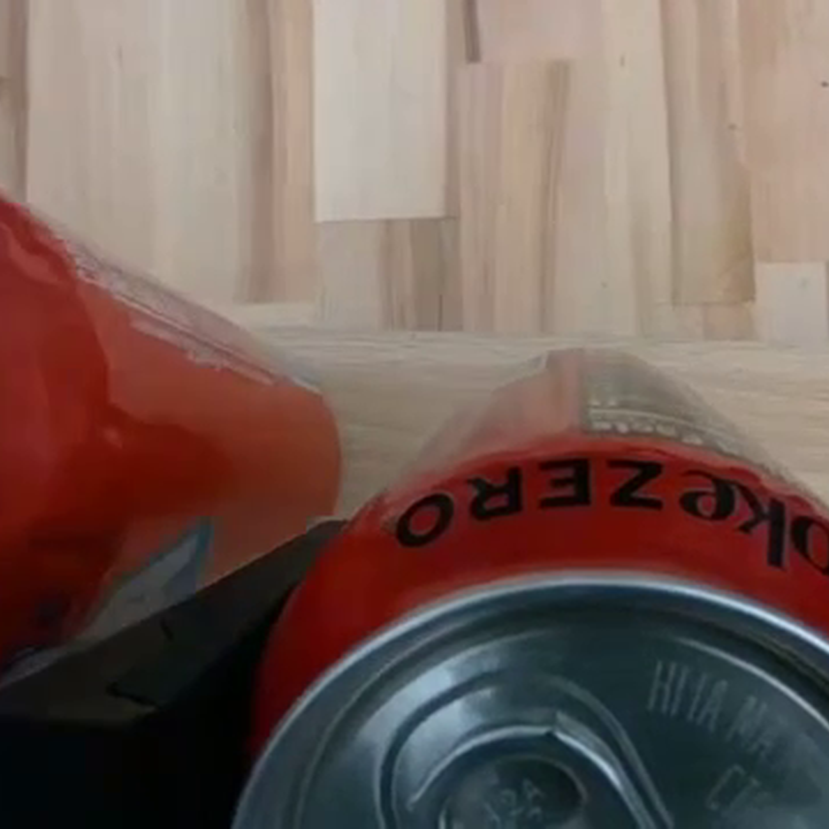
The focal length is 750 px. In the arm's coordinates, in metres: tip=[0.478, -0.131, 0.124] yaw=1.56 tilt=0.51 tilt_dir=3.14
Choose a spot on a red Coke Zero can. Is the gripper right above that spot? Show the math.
Red Coke Zero can: at (611, 602)
Spot straight below the gripper: (593, 546)
Offset right in the image: about -0.003 m
Offset up in the image: about -0.003 m
Image right, in the arm's axes = (cos(yaw), sin(yaw)) = (cos(1.56), sin(1.56)) = (0.011, 1.000)
Image up, in the arm's axes = (-sin(yaw), cos(yaw)) = (-1.000, 0.011)
Move = offset right * image right + offset up * image up = -0.003 * (0.011, 1.000) + (-0.003) * (-1.000, 0.011) = (0.003, -0.003) m
Goal = tip + move = (0.478, -0.131) + (0.003, -0.003) = (0.481, -0.134) m
Distance to move = sqrt(0.003^2 + (-0.003)^2) = 0.004 m
Lined up (within 0.02 m)? 0.004 < 0.02, so yes
